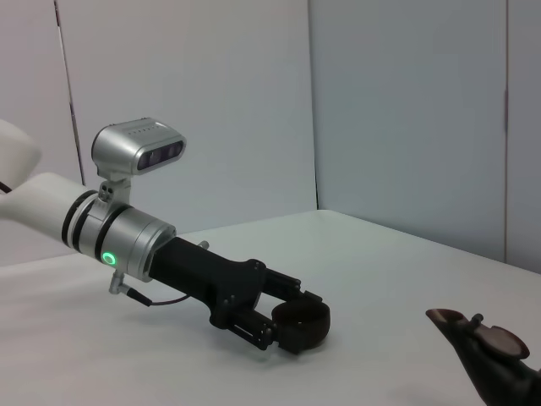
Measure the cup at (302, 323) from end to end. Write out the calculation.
Real size ≈ 4.6 cm
Endpoints: (294, 300), (312, 348)
Size in pixels = sqrt((312 - 294)^2 + (348 - 300)^2) = 51 px
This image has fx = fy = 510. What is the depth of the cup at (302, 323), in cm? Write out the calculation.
Depth = focal length * real size / size in pixels = 510 * 4.6 / 51 = 46.0 cm
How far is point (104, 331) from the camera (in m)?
0.501
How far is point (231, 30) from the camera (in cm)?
82.5
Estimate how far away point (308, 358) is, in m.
0.423
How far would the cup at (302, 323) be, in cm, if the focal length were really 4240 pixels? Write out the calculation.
Depth = focal length * real size / size in pixels = 4240 * 4.6 / 51 = 382.4 cm
